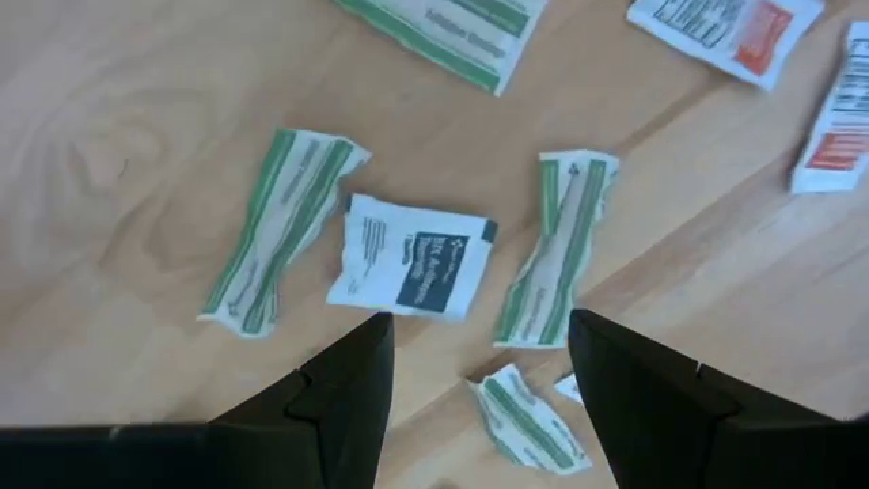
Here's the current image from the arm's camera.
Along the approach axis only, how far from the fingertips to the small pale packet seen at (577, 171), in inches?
2.4 inches

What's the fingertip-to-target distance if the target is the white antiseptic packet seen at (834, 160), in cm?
16.6 centimetres

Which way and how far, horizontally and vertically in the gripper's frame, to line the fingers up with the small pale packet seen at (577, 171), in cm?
Right 4.0 centimetres and up 2.7 centimetres

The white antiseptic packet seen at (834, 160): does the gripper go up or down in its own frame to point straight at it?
Up

